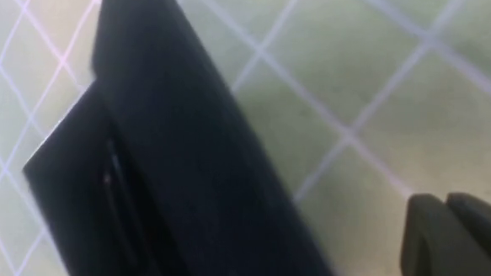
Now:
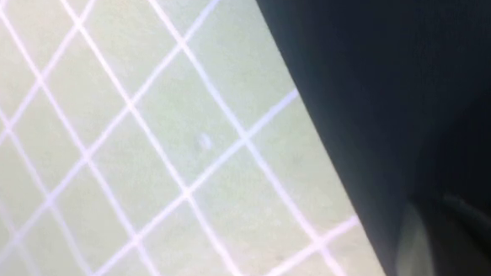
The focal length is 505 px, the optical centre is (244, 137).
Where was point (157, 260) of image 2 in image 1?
out of view
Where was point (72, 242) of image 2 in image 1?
out of view
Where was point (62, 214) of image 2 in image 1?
out of view
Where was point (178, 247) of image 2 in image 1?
out of view
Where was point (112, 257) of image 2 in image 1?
out of view
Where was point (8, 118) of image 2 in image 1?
out of view
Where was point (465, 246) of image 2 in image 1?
on the gripper
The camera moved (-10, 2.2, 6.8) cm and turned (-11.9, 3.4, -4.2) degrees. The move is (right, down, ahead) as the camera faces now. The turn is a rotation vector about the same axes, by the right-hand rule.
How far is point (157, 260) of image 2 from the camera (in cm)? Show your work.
Same point in image 1: out of view, so can't triangulate
Estimated depth ≈ 22.5 cm
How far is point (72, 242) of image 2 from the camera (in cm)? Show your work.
Same point in image 1: out of view, so can't triangulate
Estimated depth ≈ 25.6 cm
